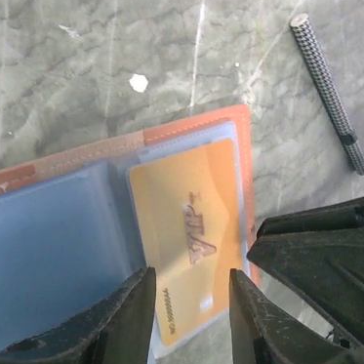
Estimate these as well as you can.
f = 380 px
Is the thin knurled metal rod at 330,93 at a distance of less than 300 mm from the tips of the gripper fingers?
Yes
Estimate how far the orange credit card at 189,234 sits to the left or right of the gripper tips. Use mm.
left by 9
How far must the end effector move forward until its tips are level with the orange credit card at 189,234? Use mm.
24
